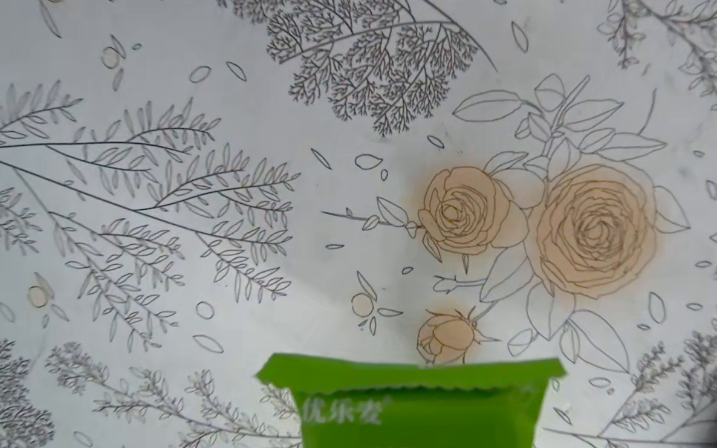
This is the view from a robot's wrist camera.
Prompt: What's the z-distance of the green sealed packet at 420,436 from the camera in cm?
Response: Approximately 6.4 cm.

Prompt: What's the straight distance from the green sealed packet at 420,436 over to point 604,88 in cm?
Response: Approximately 10.5 cm.

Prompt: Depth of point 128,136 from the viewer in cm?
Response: Approximately 14.5 cm.

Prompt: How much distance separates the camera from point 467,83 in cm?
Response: Approximately 12.2 cm.

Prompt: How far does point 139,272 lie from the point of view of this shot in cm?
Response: Approximately 14.9 cm.

